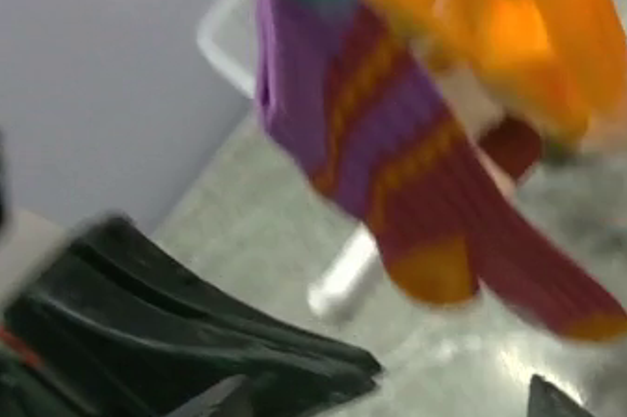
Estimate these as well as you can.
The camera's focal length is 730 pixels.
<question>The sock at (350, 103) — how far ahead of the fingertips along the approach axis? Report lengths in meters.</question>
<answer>roughly 0.143 m</answer>
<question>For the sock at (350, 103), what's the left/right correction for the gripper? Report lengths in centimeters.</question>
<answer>left by 1.8 cm</answer>
